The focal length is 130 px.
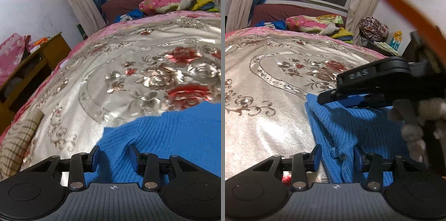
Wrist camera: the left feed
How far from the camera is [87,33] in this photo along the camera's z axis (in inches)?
75.14

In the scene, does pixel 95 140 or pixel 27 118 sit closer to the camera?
pixel 95 140

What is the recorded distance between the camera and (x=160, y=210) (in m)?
0.037

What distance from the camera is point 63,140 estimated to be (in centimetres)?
25.8

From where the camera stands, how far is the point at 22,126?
0.382 m

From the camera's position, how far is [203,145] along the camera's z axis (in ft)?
0.342

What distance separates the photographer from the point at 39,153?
288 mm

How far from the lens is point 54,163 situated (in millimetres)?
70

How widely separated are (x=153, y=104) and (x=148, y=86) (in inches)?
2.31

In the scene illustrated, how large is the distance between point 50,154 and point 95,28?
2.167m

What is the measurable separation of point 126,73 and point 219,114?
10.23 inches

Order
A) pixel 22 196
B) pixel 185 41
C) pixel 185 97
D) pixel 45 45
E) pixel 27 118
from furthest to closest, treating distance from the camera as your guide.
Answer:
pixel 45 45
pixel 27 118
pixel 185 41
pixel 185 97
pixel 22 196

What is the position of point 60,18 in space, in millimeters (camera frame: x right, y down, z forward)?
(-868, -1587, 1631)

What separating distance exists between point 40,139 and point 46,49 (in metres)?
1.172

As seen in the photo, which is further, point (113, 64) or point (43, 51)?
point (43, 51)

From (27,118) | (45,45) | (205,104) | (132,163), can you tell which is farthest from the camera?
(45,45)

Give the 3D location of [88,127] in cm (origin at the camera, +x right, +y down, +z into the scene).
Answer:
(-4.4, 3.4, 25.4)

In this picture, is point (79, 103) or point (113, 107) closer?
point (113, 107)

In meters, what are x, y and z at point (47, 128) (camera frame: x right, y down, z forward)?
(-0.183, 0.049, 0.334)

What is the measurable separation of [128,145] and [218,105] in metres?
0.138

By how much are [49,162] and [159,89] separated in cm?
23.9

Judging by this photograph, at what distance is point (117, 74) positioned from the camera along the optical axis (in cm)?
34.7

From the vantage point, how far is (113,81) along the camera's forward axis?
1.084 ft
